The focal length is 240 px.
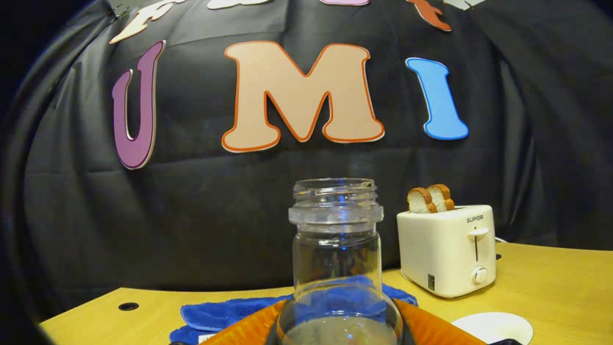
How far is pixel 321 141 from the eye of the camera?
46.8 centimetres

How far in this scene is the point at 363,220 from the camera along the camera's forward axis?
0.273 ft

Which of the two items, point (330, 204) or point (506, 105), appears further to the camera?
point (506, 105)

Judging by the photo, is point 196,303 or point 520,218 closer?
point 196,303

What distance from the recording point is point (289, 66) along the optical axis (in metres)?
0.478

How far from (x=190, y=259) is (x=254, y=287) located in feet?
0.525

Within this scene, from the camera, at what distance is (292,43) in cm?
49.7

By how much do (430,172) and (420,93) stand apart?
237mm

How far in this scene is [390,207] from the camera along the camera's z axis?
47.3cm

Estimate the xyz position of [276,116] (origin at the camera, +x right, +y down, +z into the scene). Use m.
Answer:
(-0.062, -0.127, 0.458)

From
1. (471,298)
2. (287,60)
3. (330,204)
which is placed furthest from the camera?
(287,60)

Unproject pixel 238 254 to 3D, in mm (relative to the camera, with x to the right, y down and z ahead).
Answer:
(-146, 186, 447)

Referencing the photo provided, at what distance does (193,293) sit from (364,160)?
51.2 cm

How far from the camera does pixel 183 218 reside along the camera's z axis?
439 millimetres

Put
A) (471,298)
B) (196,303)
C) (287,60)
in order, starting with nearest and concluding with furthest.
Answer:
(471,298)
(196,303)
(287,60)

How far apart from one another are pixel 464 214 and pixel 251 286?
17.56 inches

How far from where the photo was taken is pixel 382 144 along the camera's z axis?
0.488 meters

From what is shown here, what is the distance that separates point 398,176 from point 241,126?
13.83 inches

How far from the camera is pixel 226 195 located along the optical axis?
44.7cm

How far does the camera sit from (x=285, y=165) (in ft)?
1.510

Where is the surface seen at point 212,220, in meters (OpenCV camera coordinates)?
(-0.196, 0.105, 0.444)

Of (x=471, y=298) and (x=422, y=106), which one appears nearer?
(x=471, y=298)

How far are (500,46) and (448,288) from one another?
0.976m
